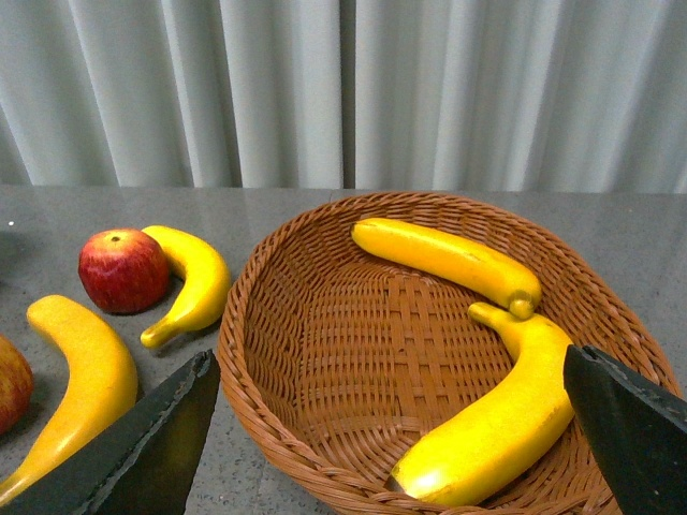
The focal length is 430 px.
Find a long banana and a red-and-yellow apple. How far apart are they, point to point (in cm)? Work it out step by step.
Long banana: pixel (444, 254), depth: about 37.2 cm
Red-and-yellow apple: pixel (122, 262), depth: about 35.0 cm
Difference across the image: about 27.0 cm
Depth difference = 37.2 - 35.0 = 2.2 cm
Straight-line distance = sqrt(difference across the image^2 + depth difference^2) = sqrt(27.0^2 + 2.2^2) = 27.1 cm
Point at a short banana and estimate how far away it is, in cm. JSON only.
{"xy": [483, 447], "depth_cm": 20.6}
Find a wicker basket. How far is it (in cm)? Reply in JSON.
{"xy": [349, 351], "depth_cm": 31.9}
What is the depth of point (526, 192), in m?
0.629
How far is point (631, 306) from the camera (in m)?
0.385
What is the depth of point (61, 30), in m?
0.560
